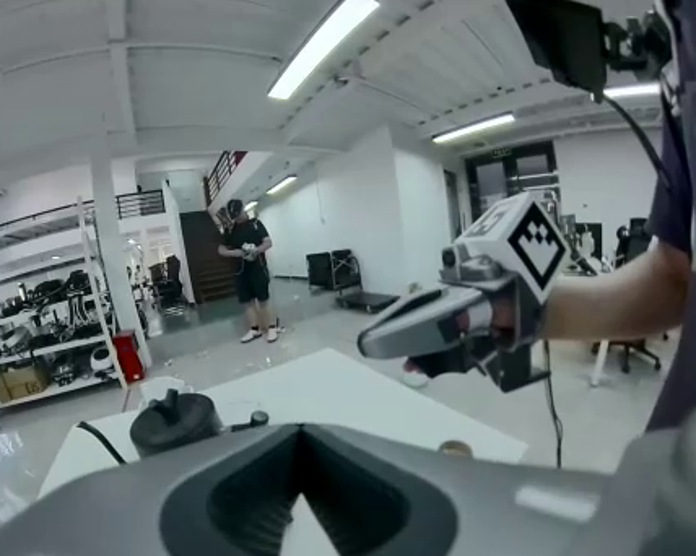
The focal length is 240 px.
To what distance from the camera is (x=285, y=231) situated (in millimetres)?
5832

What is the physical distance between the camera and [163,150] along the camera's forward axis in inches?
90.36

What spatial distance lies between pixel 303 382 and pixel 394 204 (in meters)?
3.500

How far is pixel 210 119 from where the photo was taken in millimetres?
2472

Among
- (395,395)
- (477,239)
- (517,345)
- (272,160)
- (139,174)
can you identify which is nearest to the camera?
(517,345)

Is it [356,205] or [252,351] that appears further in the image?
[356,205]

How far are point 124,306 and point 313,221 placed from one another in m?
3.776

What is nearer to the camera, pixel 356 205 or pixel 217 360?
pixel 217 360

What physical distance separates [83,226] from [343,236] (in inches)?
152.02

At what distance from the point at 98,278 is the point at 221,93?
2494 millimetres

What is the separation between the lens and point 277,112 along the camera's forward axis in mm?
2799

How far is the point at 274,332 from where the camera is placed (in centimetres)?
296.1

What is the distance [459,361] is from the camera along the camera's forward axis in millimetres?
234

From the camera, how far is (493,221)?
0.216 meters

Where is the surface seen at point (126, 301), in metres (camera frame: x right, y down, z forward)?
(-2.483, 0.219, 2.060)

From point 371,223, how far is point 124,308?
3721mm

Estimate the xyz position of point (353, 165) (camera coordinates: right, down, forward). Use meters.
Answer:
(0.140, -1.909, 4.051)

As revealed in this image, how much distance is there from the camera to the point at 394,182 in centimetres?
361.9

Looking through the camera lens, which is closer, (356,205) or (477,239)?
(477,239)

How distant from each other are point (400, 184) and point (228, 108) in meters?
2.527

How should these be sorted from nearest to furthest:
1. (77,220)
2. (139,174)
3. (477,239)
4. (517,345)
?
(517,345), (477,239), (77,220), (139,174)

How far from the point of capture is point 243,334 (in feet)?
10.170

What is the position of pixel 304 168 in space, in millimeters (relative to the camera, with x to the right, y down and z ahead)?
(-825, -2296, 4867)
